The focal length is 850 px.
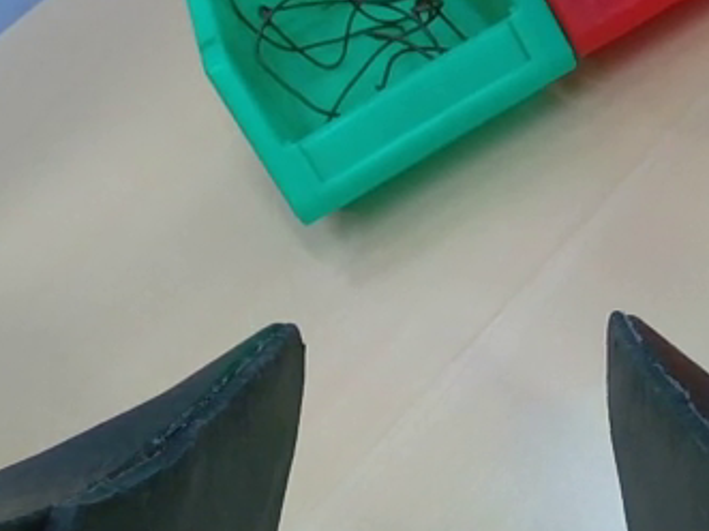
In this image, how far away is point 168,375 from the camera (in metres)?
0.350

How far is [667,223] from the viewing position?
0.276 meters

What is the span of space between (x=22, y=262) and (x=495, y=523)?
11.75 inches

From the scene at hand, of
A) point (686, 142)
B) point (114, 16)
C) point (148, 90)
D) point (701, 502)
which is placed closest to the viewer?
point (701, 502)

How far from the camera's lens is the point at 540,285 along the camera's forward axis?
0.288 metres

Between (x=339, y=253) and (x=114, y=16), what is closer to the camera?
(x=339, y=253)

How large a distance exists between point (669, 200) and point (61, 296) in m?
0.280

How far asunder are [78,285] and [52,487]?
346 millimetres

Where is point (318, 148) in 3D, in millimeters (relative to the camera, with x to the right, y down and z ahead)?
(-13, -43, 318)

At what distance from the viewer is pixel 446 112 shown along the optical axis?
1.005 feet

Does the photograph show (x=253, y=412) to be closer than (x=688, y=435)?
No

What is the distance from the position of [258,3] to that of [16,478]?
37.1cm

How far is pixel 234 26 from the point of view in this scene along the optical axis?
0.393 m

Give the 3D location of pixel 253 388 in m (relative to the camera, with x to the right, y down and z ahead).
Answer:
(-0.013, 0.017, 0.121)

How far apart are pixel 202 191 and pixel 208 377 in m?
0.304

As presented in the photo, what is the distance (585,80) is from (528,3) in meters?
0.050

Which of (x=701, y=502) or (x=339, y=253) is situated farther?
(x=339, y=253)

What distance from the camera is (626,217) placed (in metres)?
0.286

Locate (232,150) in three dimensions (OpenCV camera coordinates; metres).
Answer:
(-0.058, -0.056, 0.422)

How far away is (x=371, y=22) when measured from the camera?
1.358 ft

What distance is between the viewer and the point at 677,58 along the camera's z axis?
1.042 feet

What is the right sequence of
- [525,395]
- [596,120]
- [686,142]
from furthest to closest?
[596,120] > [686,142] > [525,395]

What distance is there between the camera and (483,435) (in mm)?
266
